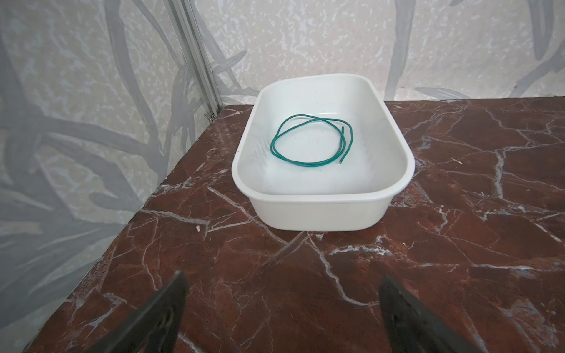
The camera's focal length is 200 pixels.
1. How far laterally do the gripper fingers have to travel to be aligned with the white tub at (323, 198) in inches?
1.3 right
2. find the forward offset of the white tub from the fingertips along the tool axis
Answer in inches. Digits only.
2.7
